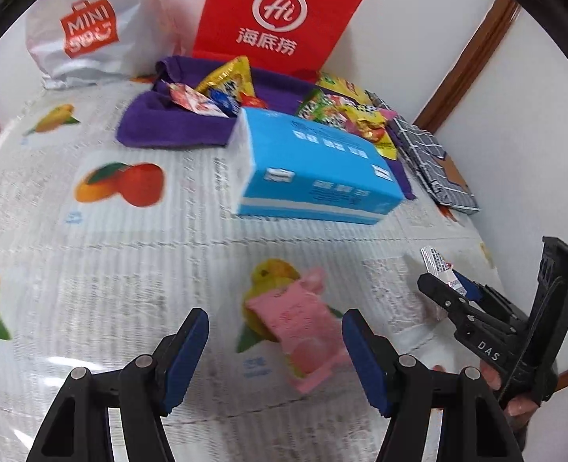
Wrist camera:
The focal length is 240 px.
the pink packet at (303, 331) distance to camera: 12.5 cm
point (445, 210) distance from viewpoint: 38.3 cm
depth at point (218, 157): 22.6 cm
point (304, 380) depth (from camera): 12.2 cm
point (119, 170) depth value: 17.2 cm
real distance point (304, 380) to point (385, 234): 19.1 cm
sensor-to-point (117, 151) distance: 18.3 cm
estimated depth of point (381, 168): 21.9 cm
